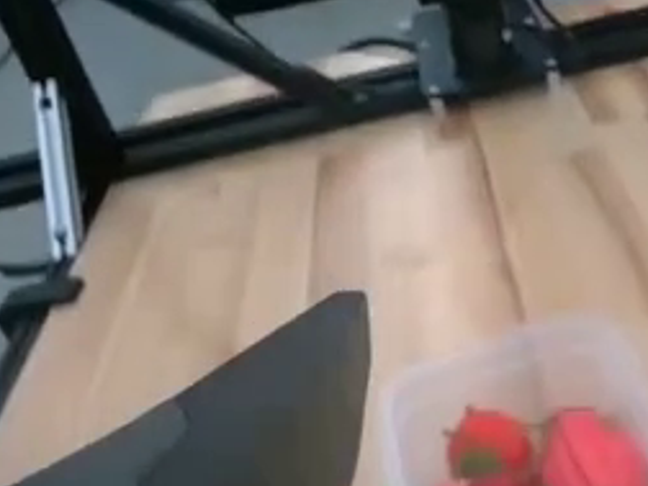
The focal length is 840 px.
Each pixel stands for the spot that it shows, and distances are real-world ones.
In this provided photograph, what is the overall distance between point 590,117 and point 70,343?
1.383ft

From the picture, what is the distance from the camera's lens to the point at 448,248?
0.57 metres

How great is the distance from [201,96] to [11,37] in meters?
0.22

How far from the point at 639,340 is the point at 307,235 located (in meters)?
0.28

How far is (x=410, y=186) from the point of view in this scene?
652mm

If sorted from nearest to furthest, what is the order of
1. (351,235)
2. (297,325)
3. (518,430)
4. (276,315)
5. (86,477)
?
(86,477), (297,325), (518,430), (276,315), (351,235)

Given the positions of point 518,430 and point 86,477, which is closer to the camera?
point 86,477

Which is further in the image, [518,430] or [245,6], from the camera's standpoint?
[245,6]

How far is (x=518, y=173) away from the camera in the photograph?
620 mm

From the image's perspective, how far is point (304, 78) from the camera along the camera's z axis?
76.3 centimetres

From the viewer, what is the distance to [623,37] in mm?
721

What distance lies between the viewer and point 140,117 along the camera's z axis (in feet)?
2.91

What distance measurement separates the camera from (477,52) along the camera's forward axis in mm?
727

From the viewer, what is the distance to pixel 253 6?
1.04m

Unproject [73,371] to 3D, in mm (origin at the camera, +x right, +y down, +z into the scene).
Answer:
(-157, 81, 592)

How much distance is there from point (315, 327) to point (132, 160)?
0.73 meters

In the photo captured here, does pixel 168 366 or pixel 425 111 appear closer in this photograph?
pixel 168 366

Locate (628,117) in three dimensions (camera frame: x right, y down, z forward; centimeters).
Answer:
(24.5, -10.1, 63.8)

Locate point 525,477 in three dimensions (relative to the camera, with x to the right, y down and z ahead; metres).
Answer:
(0.088, 0.101, 0.360)

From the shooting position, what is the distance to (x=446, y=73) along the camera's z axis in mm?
743

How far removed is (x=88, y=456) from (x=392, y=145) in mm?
657

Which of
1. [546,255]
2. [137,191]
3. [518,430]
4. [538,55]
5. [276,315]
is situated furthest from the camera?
[137,191]

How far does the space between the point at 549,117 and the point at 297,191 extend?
21.7cm
